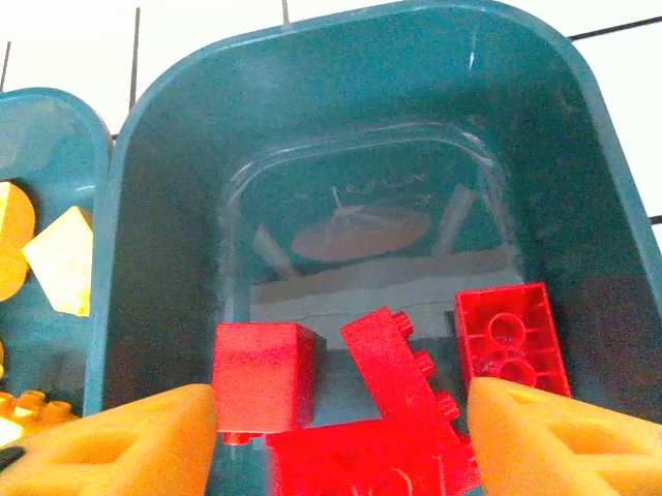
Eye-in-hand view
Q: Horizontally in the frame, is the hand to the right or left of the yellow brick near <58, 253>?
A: right
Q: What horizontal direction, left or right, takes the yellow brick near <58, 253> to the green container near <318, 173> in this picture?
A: right
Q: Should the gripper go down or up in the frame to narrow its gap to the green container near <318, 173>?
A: up
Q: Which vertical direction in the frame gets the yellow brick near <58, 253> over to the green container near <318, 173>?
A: up
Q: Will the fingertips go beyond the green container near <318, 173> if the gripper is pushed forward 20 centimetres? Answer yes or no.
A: Yes
